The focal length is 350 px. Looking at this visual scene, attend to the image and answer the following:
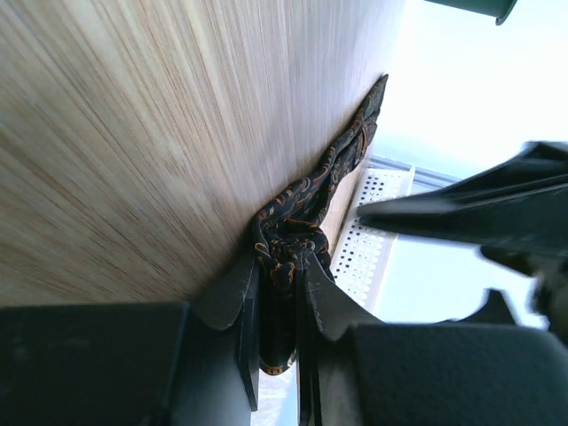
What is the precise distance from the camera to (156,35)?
0.062m

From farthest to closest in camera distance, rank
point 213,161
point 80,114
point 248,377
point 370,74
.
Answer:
point 370,74 > point 213,161 > point 248,377 > point 80,114

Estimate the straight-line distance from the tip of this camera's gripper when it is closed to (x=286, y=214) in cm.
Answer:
2.1

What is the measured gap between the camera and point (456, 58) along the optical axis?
56.2 centimetres

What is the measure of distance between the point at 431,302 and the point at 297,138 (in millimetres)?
668

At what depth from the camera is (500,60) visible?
54.0cm

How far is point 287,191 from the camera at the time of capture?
0.550 feet

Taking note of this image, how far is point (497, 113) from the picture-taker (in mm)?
623

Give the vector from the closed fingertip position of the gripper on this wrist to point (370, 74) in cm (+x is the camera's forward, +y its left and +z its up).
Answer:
(20.9, -9.1, 16.1)

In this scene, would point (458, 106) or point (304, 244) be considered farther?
point (458, 106)

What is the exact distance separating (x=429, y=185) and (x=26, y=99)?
866mm

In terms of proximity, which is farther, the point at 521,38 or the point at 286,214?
the point at 521,38

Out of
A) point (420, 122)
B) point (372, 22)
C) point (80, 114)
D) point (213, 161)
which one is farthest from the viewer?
point (420, 122)

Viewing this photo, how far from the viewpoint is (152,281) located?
85 millimetres

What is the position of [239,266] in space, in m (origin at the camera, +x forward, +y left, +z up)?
(0.114, 0.015, -0.018)

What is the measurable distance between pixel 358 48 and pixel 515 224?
0.193 meters

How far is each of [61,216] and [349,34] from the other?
202 millimetres

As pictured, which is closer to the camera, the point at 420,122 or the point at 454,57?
the point at 454,57

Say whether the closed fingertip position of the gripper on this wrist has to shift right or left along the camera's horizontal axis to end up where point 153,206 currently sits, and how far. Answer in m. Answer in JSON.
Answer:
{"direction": "left", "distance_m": 0.026}

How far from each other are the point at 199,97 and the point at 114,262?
0.041 meters

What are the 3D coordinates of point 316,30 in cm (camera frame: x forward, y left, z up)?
(14.7, -1.3, 7.7)

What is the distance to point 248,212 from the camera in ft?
0.445

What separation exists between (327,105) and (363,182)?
1.445 feet

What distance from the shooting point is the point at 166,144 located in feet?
0.242

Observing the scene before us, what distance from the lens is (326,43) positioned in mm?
167

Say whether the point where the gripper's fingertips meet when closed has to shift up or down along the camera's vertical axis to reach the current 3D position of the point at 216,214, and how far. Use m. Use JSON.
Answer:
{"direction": "up", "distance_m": 0.017}

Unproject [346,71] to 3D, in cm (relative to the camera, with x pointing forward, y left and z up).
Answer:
(23.5, -4.1, 9.6)
